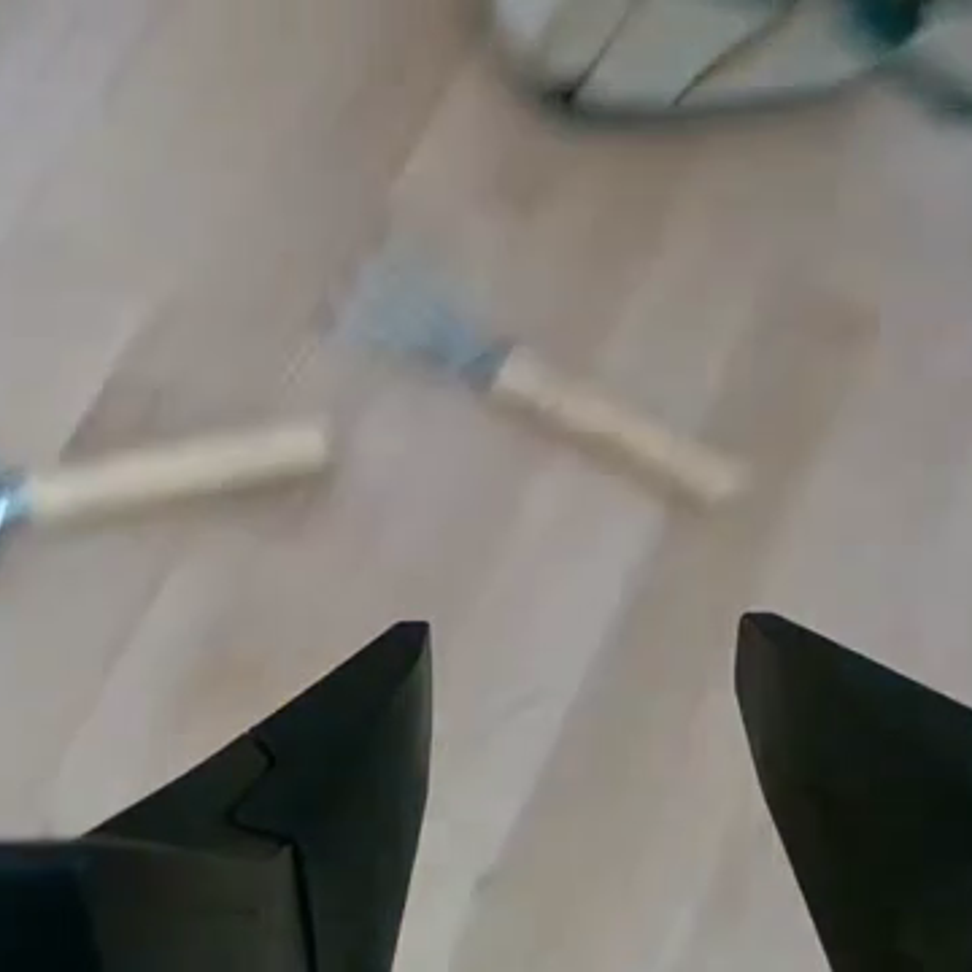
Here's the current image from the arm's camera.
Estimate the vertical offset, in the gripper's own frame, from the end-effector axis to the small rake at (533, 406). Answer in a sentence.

In the end effector's frame, the vertical correction needed to align with the small rake at (533, 406) is 2.1 centimetres down.

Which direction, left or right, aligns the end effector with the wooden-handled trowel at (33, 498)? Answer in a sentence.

Measured against the claw, the wooden-handled trowel at (33, 498) lies left.

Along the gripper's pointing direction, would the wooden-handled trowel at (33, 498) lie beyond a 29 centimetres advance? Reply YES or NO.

NO.

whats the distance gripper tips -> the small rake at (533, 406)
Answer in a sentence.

The straight-line distance between the gripper tips and the small rake at (533, 406) is 20.8 centimetres.

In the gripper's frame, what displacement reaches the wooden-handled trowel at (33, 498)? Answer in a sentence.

Measured from the fingertips in the gripper's own frame, the wooden-handled trowel at (33, 498) lies 15.4 centimetres to the left, 3.7 centimetres down and 15.5 centimetres forward.

